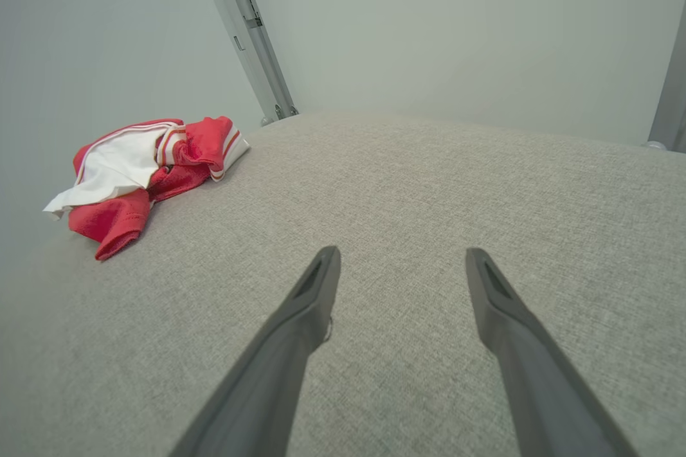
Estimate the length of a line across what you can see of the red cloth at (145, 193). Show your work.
Actual size ~ 16.1 cm
Endpoints: (88, 236), (229, 131)
Size in the image = sqrt((229 - 88)**2 + (236 - 131)**2) = 176 px
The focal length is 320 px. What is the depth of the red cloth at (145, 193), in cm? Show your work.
Distance = focal length * actual size / size in the image = 320 * 16.1 / 176 = 29.3 cm
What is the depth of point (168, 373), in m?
0.16
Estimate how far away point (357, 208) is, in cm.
22.9
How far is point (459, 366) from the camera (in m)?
0.13
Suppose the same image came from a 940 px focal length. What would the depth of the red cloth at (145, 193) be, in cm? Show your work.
Distance = focal length * actual size / size in the image = 940 * 16.1 / 176 = 86.0 cm
